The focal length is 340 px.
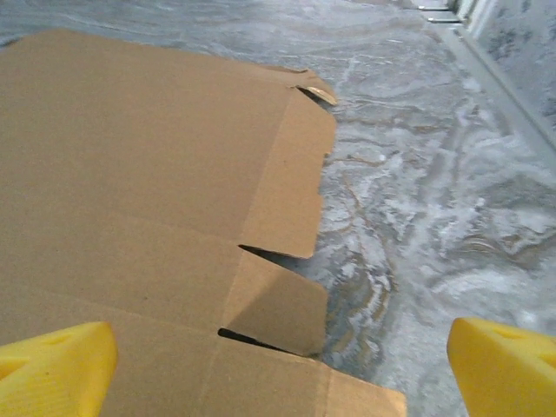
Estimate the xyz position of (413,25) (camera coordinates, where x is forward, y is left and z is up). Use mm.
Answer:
(331, -132, 181)

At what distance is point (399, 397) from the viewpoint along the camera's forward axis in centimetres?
12.7

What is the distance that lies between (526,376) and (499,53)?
0.431m

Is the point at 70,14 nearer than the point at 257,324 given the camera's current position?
No

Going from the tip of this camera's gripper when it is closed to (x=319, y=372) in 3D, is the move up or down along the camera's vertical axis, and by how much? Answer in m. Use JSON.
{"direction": "down", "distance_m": 0.024}

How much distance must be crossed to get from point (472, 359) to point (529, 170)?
0.618 ft

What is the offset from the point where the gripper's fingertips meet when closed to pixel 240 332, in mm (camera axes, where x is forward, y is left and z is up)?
(41, 17, -14)

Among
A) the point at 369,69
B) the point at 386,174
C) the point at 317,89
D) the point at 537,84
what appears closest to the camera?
the point at 386,174

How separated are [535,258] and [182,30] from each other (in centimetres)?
31.7

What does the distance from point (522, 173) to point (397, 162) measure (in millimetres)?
82

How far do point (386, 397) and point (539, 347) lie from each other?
6.9cm

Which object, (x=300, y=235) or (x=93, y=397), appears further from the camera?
(x=300, y=235)

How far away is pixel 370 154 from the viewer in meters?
0.221

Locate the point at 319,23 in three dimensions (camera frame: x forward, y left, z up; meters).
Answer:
(0.325, -0.039, 0.180)

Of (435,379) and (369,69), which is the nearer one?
(435,379)

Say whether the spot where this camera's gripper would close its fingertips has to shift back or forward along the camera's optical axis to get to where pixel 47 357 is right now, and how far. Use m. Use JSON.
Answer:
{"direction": "back", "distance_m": 0.022}

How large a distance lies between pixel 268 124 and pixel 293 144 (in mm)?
22

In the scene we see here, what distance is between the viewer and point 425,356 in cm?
14.8

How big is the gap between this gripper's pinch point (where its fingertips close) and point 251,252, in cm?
7.3

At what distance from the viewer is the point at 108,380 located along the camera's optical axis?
0.092 metres

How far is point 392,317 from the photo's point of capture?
0.516 feet

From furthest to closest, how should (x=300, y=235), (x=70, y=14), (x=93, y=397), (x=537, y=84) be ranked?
1. (x=537, y=84)
2. (x=70, y=14)
3. (x=300, y=235)
4. (x=93, y=397)

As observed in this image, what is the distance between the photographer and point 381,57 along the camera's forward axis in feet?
0.961

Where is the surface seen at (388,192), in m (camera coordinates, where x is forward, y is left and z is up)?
(0.202, -0.065, 0.010)

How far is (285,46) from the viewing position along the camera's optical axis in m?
0.296

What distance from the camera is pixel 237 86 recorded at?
24.0cm

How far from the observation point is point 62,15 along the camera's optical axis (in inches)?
12.18
